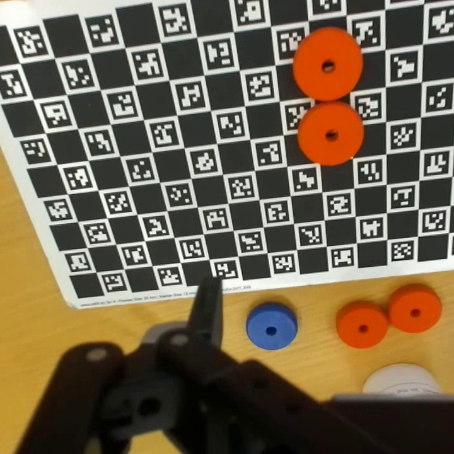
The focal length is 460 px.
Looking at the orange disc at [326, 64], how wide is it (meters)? 0.036 metres
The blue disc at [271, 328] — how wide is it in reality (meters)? 0.037 metres
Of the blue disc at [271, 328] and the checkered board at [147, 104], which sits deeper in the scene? the blue disc
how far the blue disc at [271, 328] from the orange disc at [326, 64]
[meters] 0.190 metres
